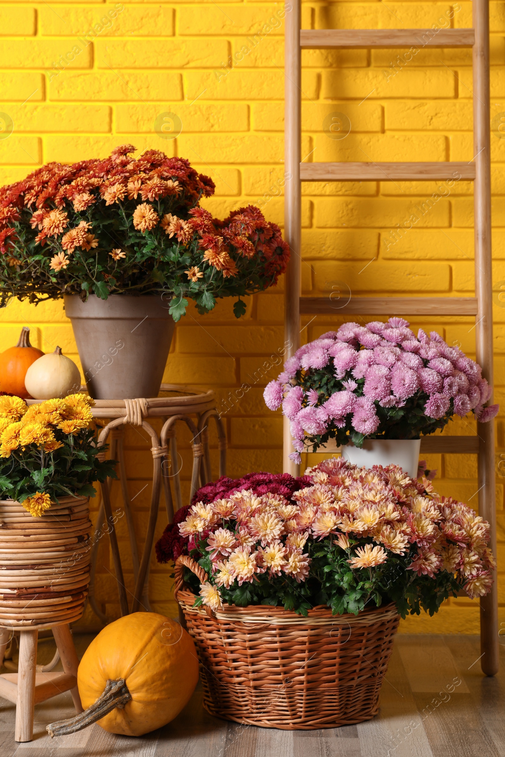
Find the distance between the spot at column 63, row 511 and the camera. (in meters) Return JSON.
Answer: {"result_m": 1.71}
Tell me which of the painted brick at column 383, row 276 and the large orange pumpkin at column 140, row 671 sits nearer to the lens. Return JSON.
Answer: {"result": "large orange pumpkin"}
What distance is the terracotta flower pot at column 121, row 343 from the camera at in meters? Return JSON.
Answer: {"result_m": 1.91}
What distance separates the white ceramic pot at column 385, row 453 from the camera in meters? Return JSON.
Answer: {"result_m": 1.86}
